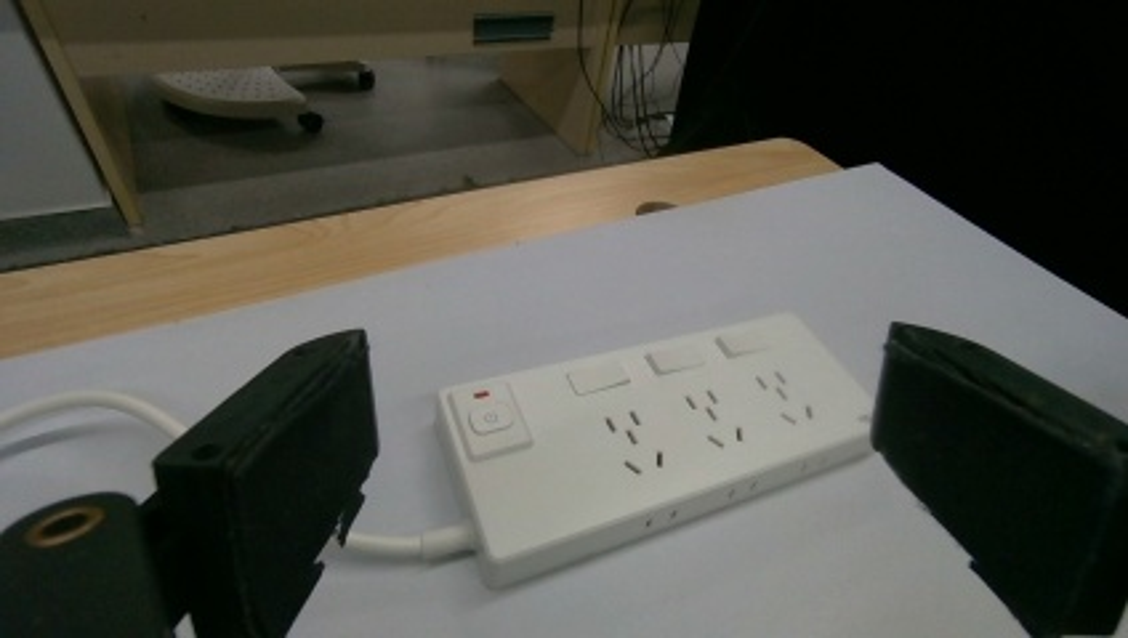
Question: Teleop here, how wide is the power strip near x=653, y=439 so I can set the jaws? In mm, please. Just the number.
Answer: 87

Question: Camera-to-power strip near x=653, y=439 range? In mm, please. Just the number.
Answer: 261

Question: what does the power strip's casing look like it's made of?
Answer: it seems to be made of white plastic.

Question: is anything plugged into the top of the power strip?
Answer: no, all the sockets on top are empty.

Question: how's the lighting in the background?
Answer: pretty dim

